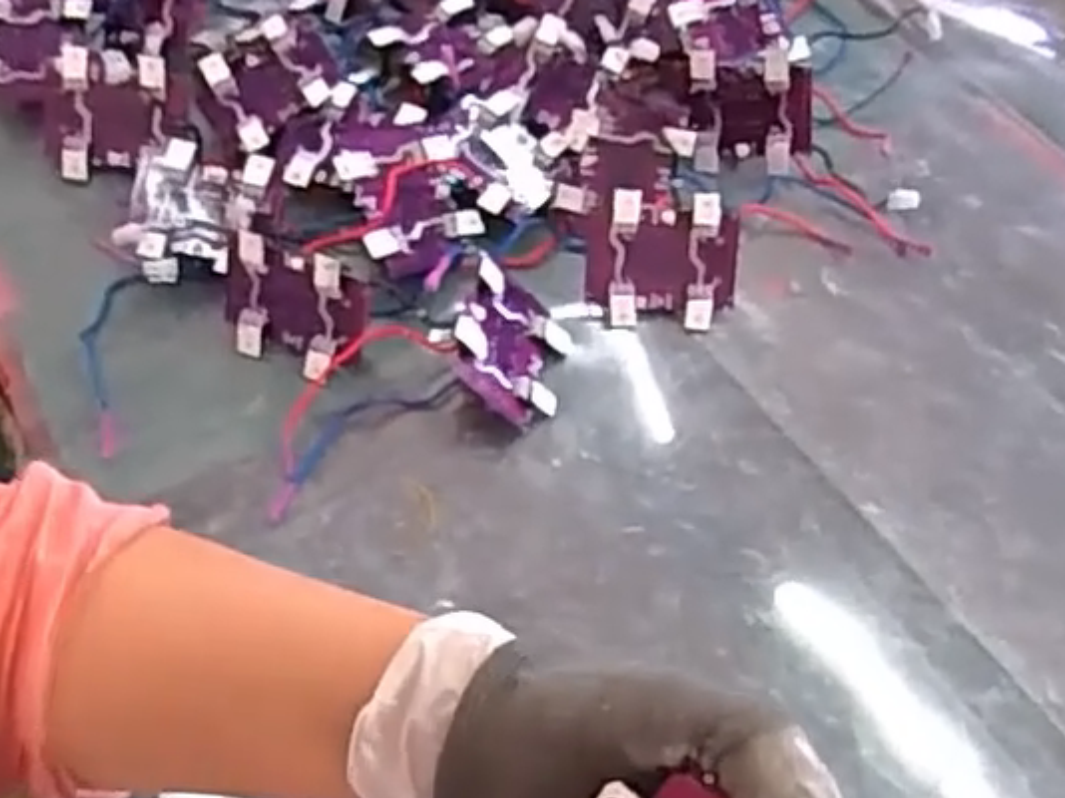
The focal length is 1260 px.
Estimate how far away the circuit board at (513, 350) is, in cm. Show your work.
Edge pixels: (480, 251), (523, 428)
Actual size ≈ 11.4 cm
Apparent size = sqrt((523 - 480)^2 + (428 - 251)^2) = 182 px
Distance = focal length * actual size / apparent size = 1260 * 11.4 / 182 = 78.9 cm
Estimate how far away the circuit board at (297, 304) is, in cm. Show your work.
Edge pixels: (227, 279), (369, 322)
Actual size ≈ 9.3 cm
Apparent size = sqrt((369 - 227)^2 + (322 - 279)^2) = 148 px
Distance = focal length * actual size / apparent size = 1260 * 9.3 / 148 = 79.2 cm
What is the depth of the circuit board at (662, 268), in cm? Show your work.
Edge pixels: (586, 259), (737, 259)
Actual size ≈ 9.9 cm
Apparent size = 737 - 586 = 151 px
Distance = focal length * actual size / apparent size = 1260 * 9.9 / 151 = 82.6 cm
